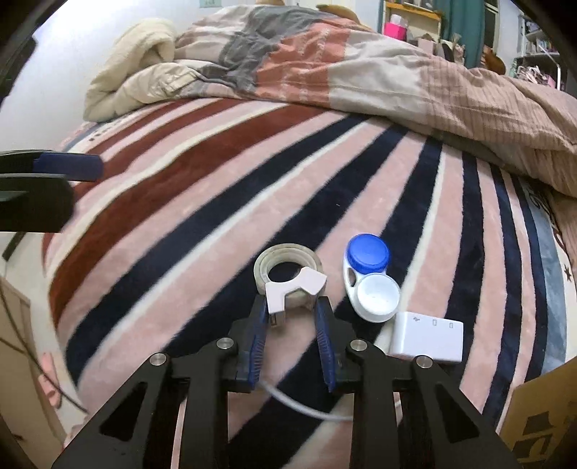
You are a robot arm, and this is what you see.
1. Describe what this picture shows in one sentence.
A black gripper reaches toward a few small items, including a white case with blue and white round caps and a small white box, on a striped fabric surface.
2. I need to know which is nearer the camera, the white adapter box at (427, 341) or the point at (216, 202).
The white adapter box.
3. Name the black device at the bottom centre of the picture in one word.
Gripper
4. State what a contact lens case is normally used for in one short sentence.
It is used for storing contact lenses.
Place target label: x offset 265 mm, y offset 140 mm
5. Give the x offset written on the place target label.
265 mm
